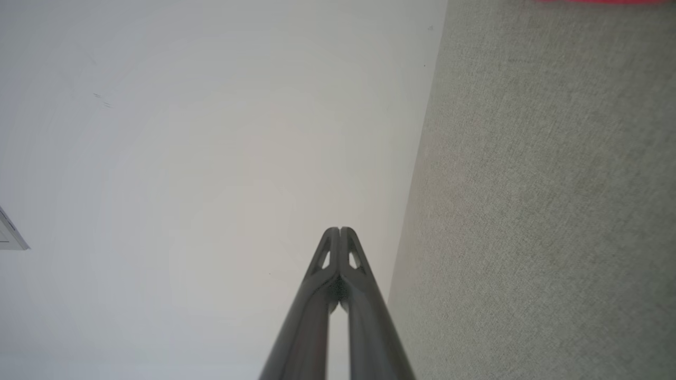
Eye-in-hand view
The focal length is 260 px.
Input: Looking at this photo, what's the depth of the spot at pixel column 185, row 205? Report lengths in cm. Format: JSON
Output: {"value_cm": 69.8}
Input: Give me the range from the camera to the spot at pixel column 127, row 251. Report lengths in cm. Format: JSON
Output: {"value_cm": 77.8}
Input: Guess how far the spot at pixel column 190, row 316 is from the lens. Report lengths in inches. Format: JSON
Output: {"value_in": 36.7}
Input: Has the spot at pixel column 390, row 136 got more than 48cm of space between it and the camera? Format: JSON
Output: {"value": true}
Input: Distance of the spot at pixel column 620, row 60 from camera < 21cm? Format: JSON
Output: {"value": true}
